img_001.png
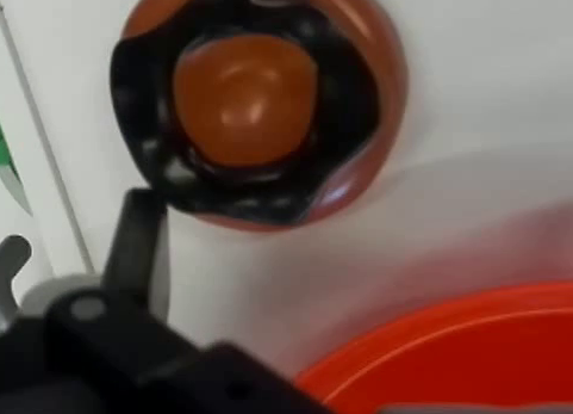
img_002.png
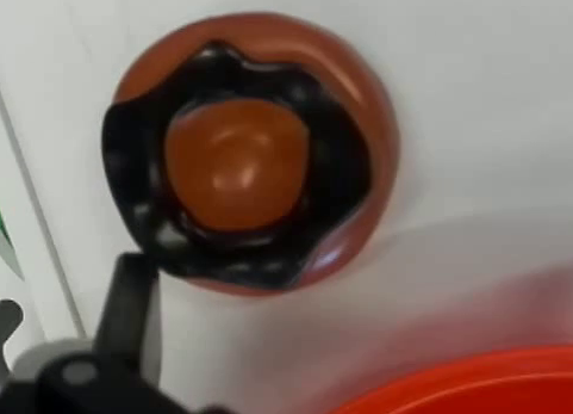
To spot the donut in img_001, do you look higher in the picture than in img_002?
yes

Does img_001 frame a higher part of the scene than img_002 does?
no

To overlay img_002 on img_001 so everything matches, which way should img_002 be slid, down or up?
up

